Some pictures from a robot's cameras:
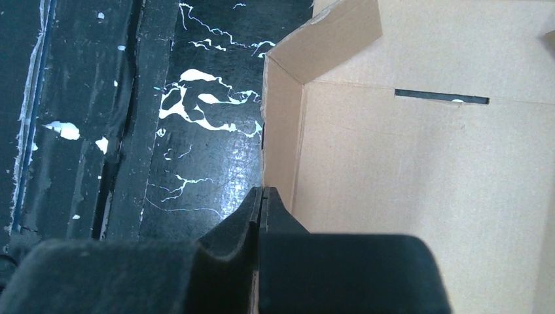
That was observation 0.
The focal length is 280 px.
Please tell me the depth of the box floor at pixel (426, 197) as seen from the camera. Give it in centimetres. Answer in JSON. {"answer_cm": 18.9}
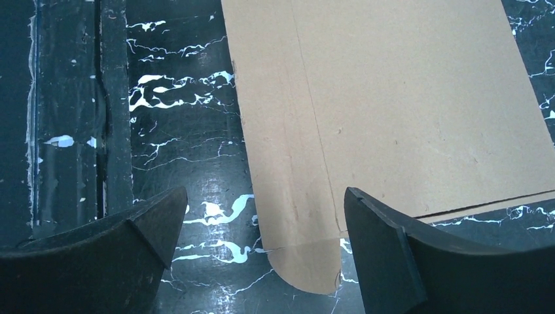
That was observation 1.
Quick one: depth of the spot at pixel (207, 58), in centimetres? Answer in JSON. {"answer_cm": 30.8}
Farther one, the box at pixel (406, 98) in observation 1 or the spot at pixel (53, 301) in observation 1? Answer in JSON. {"answer": "box at pixel (406, 98) in observation 1"}
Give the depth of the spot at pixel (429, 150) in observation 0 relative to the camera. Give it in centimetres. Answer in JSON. {"answer_cm": 18.9}
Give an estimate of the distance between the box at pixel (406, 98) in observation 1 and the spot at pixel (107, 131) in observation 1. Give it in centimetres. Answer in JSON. {"answer_cm": 29.5}
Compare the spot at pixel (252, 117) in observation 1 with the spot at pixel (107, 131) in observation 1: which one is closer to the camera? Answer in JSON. {"answer": "spot at pixel (252, 117) in observation 1"}
